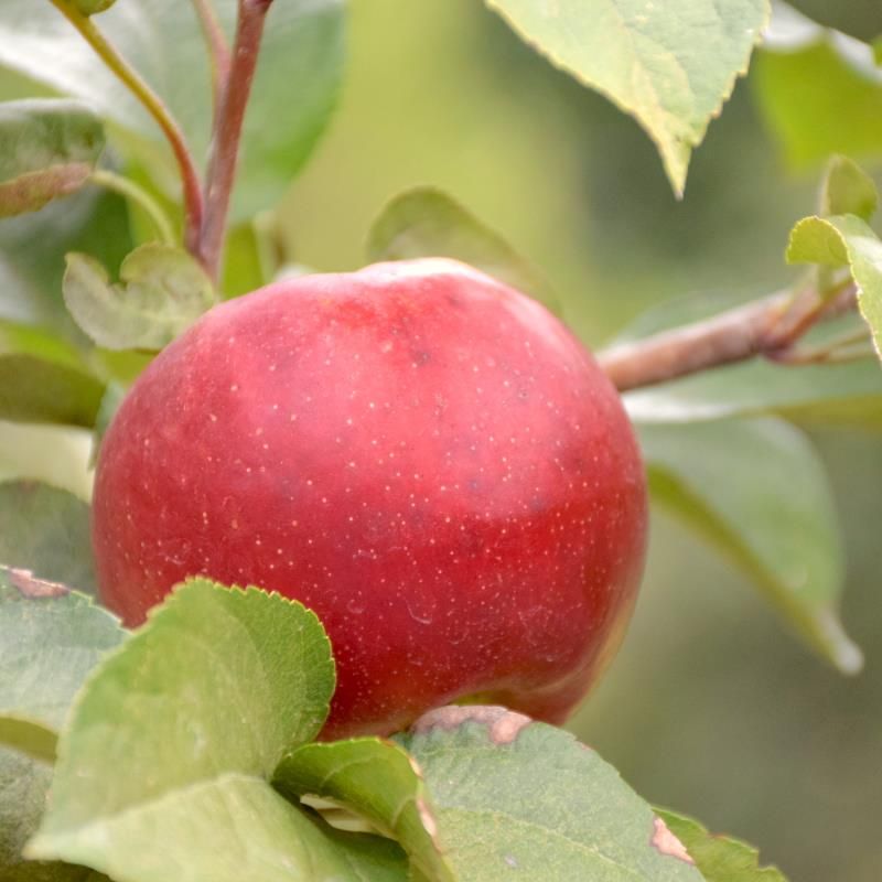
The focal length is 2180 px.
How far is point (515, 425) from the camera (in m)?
0.27
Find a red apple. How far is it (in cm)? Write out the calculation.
Position in the image: (389, 484)
Opposite edges: (120, 409), (641, 563)
Span in the image = sqrt((641 - 120)^2 + (563 - 409)^2) = 543 px
Actual span: about 6.8 cm
Depth = focal length * actual span / span in the image = 2180 * 6.8 / 543 = 27.3 cm
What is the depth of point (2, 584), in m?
0.26
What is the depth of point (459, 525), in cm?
26.7
